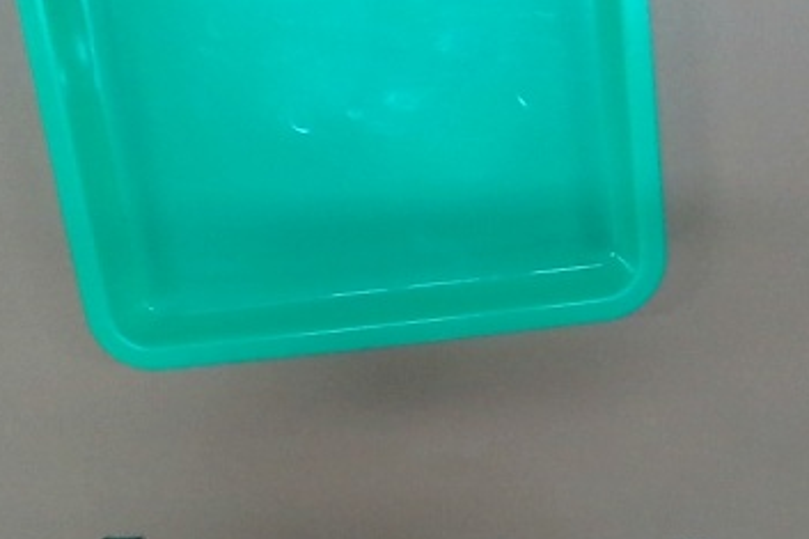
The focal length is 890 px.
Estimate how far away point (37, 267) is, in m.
0.529
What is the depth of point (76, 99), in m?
0.489
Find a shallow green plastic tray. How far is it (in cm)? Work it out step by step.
Pixel: (347, 90)
Opposite edges: (49, 137), (650, 68)
Apparent size = sqrt((650 - 49)^2 + (137 - 68)^2) = 605 px
Physical size: about 32.9 cm
Distance from the camera = focal length * physical size / apparent size = 890 * 32.9 / 605 = 48.4 cm
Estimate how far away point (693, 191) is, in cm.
52.2
